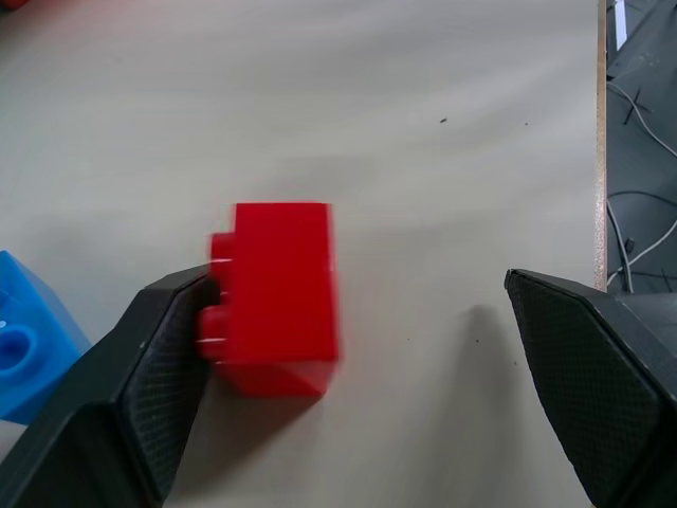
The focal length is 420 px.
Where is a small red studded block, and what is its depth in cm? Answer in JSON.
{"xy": [269, 338], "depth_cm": 7.4}
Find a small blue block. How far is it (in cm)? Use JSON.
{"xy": [43, 341], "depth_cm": 8.1}
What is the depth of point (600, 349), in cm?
6.7
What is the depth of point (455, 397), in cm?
10.0
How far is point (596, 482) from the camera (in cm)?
6.7
